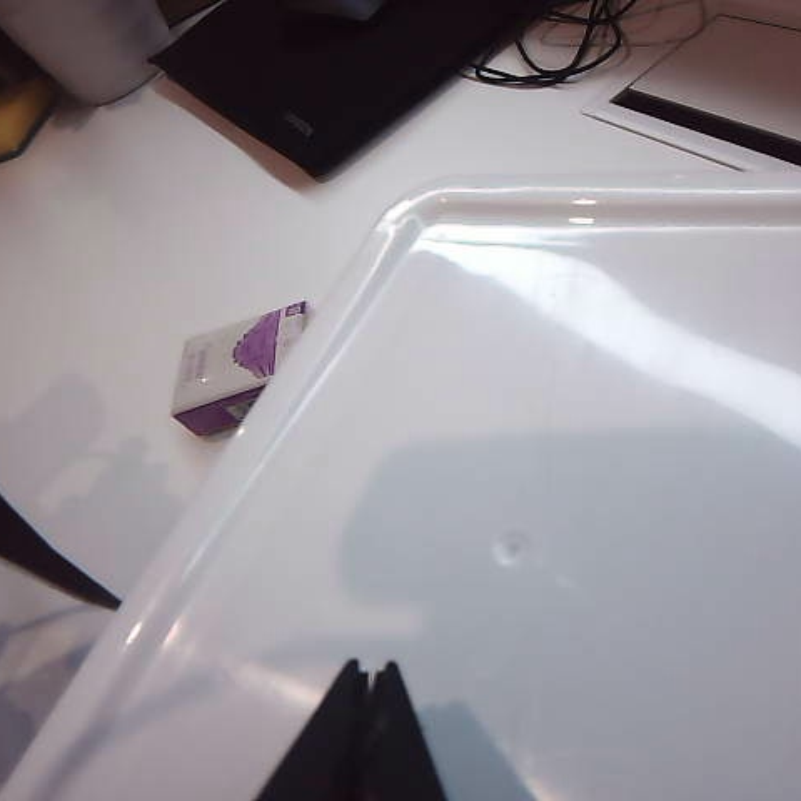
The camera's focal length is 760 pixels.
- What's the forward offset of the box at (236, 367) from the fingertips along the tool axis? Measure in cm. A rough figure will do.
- I'd say 27 cm.
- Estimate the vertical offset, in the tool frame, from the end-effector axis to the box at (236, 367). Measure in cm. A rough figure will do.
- You'd move 11 cm down.
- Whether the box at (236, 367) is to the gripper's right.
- no
